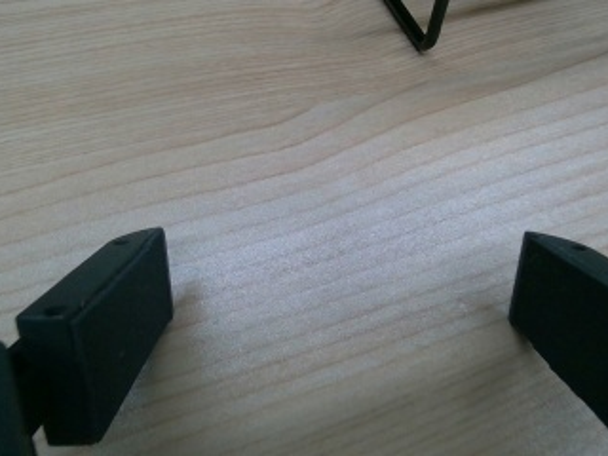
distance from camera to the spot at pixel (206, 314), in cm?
Its depth is about 10.1 cm.
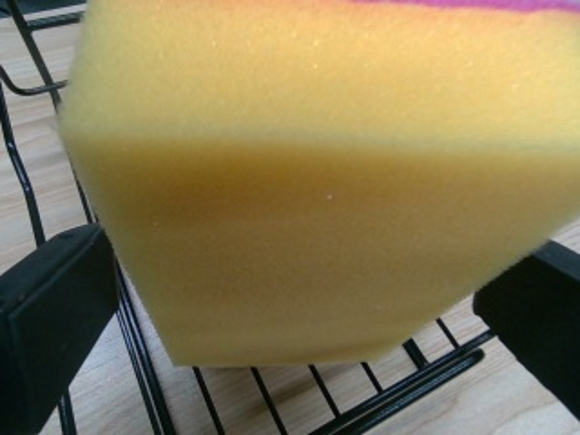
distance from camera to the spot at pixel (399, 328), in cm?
Its depth is about 10.2 cm.
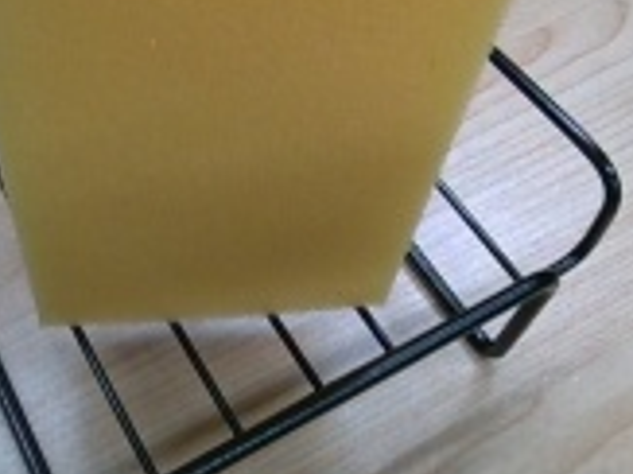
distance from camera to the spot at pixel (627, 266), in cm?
Its depth is about 23.4 cm.
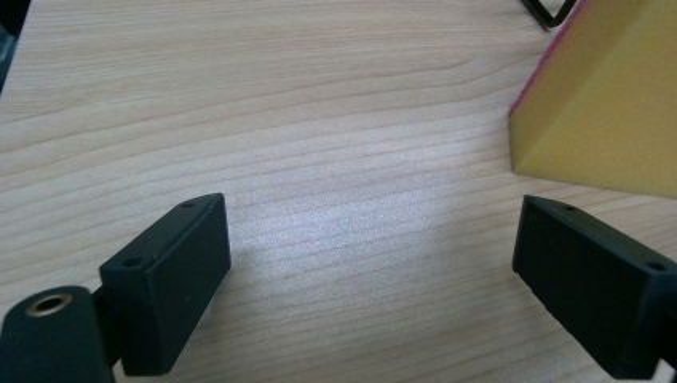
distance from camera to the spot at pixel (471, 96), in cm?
Its depth is about 14.1 cm.
